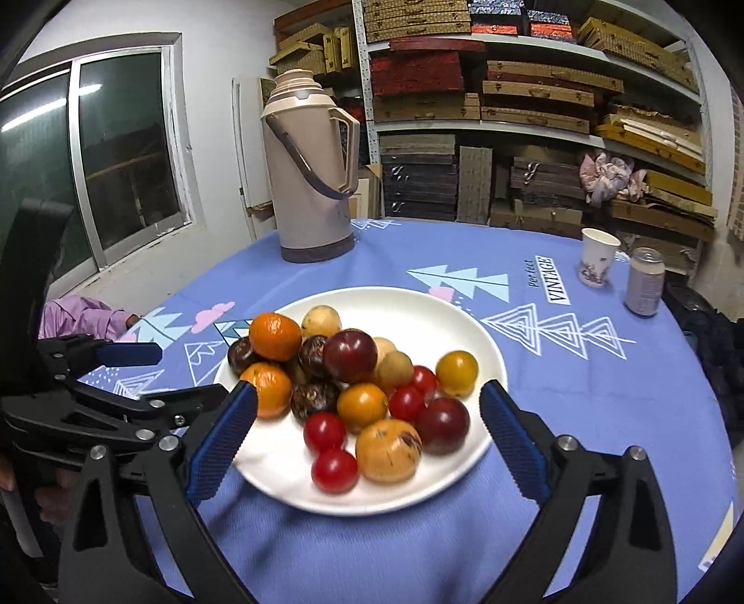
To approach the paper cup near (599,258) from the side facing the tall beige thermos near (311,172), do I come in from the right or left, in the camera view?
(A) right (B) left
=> (B) left
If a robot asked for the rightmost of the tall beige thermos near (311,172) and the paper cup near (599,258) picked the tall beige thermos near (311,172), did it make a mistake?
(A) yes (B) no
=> (A) yes
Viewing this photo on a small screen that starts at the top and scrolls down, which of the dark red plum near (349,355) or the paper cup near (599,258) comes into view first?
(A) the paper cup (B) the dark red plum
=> (A) the paper cup
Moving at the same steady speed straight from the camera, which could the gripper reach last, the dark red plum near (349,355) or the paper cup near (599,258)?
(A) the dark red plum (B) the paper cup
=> (B) the paper cup
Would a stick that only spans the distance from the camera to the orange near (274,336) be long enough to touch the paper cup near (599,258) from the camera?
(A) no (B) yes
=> (A) no
